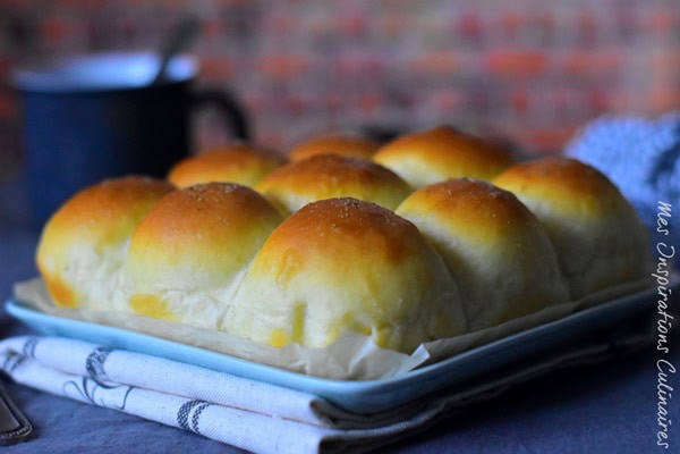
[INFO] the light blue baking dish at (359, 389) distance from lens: 0.49 metres
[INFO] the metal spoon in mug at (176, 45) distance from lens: 0.76 metres
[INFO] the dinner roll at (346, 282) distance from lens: 0.50 metres
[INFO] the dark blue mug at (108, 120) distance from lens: 0.74 metres
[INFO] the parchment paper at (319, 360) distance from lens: 0.50 metres
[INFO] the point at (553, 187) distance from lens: 0.58 metres
